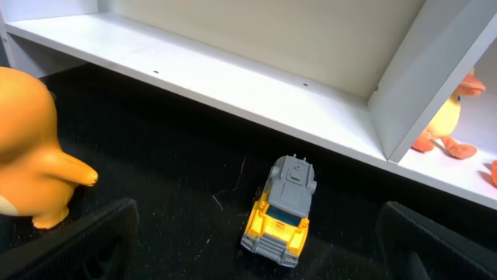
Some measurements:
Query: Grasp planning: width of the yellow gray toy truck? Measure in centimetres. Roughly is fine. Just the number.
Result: 5
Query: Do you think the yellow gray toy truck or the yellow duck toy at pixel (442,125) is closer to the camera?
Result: yellow gray toy truck
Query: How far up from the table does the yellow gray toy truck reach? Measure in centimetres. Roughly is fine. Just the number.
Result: 7
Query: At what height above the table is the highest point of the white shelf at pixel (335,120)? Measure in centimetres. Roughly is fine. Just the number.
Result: 10
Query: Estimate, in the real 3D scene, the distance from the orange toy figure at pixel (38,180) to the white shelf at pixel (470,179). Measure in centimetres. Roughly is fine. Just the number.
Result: 46
